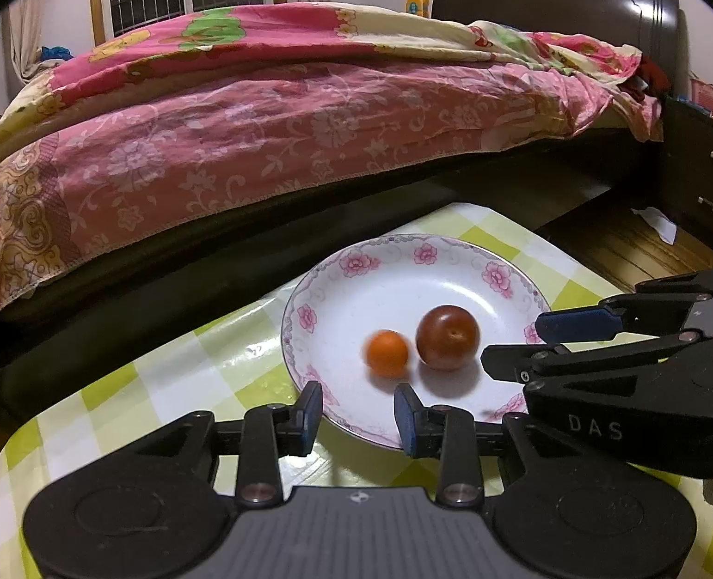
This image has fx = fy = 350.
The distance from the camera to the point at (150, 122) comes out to 0.199 m.
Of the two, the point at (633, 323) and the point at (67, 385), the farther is the point at (67, 385).
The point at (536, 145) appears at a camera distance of 0.417 m.
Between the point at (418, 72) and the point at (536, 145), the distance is 0.228 m.
